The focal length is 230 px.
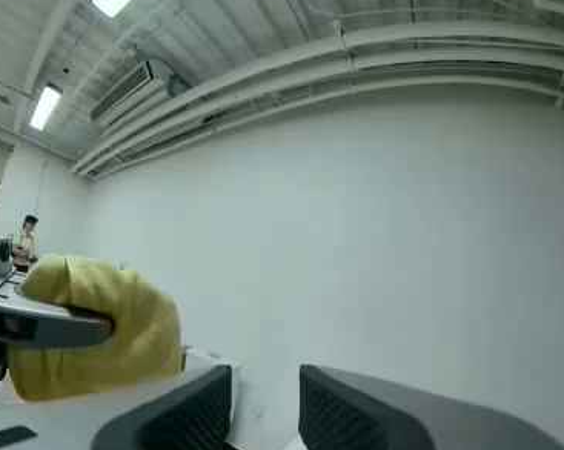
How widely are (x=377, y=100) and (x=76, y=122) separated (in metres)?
3.715

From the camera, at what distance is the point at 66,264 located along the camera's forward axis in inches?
6.00

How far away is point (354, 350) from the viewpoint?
3.641 feet

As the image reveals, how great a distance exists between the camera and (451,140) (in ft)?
4.107

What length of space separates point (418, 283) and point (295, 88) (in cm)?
161.2

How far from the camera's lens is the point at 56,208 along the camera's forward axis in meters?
2.959

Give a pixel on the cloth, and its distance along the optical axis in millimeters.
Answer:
(142, 330), 179 millimeters

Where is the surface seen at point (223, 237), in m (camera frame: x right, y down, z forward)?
(-0.448, 0.092, 1.745)

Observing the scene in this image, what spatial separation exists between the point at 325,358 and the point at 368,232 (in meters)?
0.749

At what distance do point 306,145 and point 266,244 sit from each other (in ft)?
2.606

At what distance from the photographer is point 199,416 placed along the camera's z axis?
7.0 centimetres

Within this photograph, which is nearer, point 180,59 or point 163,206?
point 180,59

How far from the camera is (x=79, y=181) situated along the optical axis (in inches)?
133.77

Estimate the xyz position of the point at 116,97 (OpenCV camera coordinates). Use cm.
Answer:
(-163.3, -133.6, 188.8)

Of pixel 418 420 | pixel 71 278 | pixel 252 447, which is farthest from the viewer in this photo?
pixel 252 447

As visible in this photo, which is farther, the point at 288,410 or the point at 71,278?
the point at 288,410

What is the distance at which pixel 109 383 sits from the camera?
5.84 inches

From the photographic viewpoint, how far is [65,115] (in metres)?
2.328
